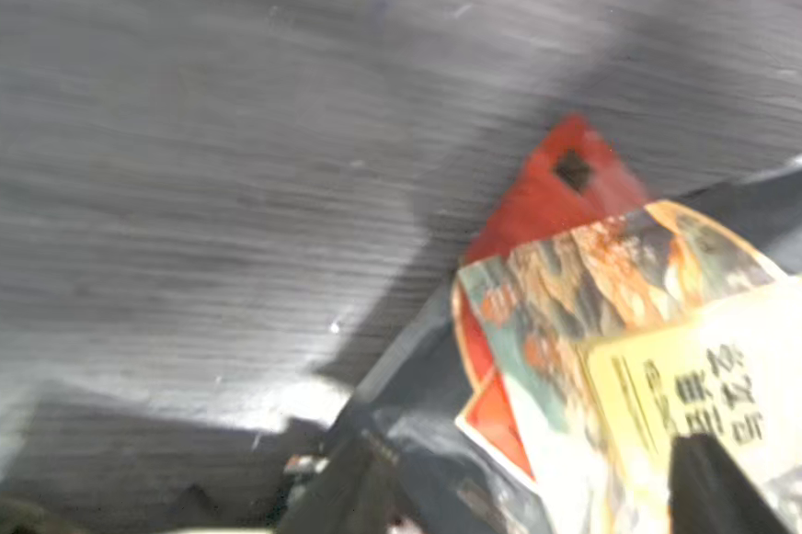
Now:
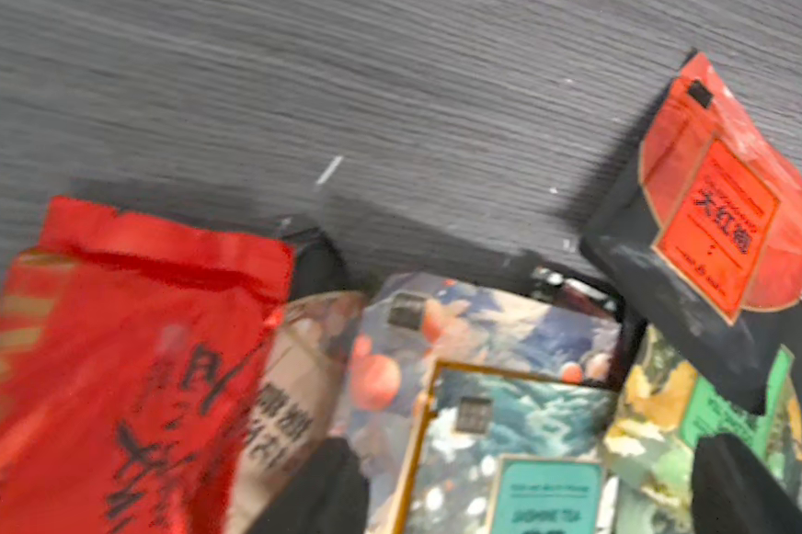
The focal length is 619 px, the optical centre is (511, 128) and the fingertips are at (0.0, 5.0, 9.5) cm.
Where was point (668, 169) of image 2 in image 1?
[498, 295]
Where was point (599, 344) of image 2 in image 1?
out of view
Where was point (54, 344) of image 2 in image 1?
out of view
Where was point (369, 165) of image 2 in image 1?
out of view
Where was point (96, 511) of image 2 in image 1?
out of view
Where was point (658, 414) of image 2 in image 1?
out of view
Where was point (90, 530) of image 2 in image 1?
out of view
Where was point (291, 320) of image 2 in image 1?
out of view
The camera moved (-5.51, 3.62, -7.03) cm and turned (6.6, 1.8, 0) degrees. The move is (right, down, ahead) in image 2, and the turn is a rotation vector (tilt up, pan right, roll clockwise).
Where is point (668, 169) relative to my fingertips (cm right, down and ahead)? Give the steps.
In image 1: (498, 295)
Lens distortion: small
Without the rotation = (498, 295) rotated by (-6.6, -1.8, 0) degrees = (478, 375)
Parallax in y = 375 - 169 = 206 px
Pixels from centre = 375 - 128 = 247 px
Depth = (focal length * move down - pixels from centre * move ahead) / parallax = (619 * 3.62 - 247 * (-7.03)) / 206 = (2240.78 - (-1736.41)) / 206 = 3977.19 / 206 = 19.3 cm
Right of the camera = (x - centre x) * depth / focal length = (668 - 511) * 19.3 / 619 = 4.9 cm
Down from the camera = (y - centre y) * depth / focal length = (169 - 128) * 19.3 / 619 = 1.3 cm
Offset = (right, down, depth) - fingertips = (4.9, 1.3, 19.3) - (0.0, 5.0, 9.5) = (4.9, -3.7, 9.8) cm
Is that point where the fingertips would close? no
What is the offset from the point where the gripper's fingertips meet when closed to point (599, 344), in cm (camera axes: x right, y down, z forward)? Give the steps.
In image 1: out of view, so can't triangulate
Estimated depth ≈ 18.1 cm
Right of the camera ≈ 2.6 cm
Down from the camera ≈ 5.9 cm
Offset = (right, down, depth) - fingertips = (2.6, 5.9, 18.1) - (0.0, 5.0, 9.5) = (2.6, 0.9, 8.6) cm
Is that point where the fingertips would close? no
